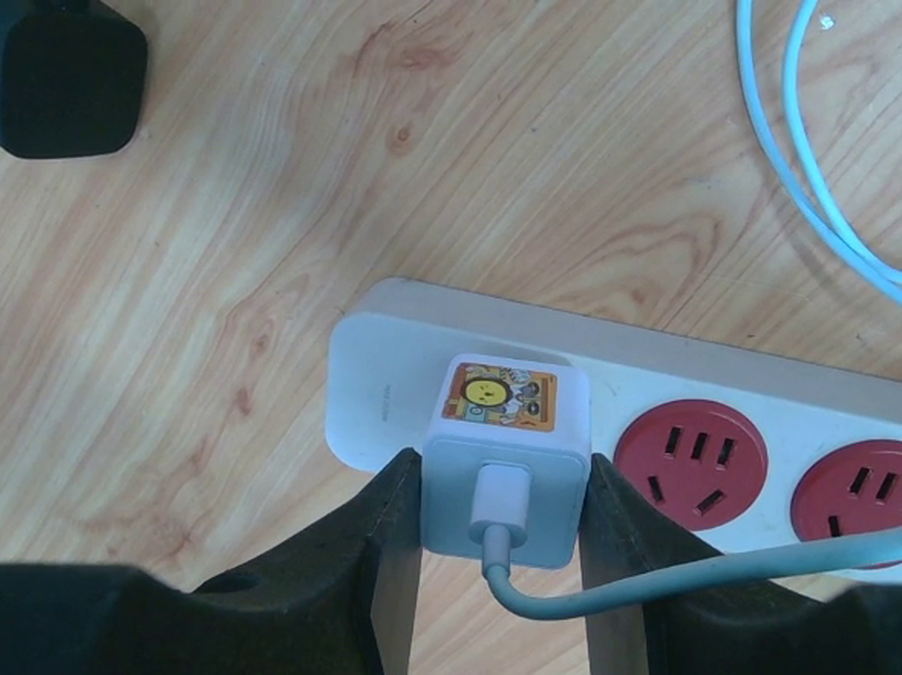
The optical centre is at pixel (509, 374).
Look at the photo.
how far away is the black adapter from the gripper's fingertips in x, y and z? use millimeters and camera axes x right, y down, z forward, measuring from the fingertips.

(-99, -88, -7)

Tell me the x, y, z offset in millimeters from the gripper's fingertips to the power strip, along camera axes x right, y down, z forward.

(-21, -31, 9)

Find the displacement vector from the gripper fingertips to the white charger plug, in millimeters, with components along the camera axes, x right, y down, z forward.

(1, -5, -23)

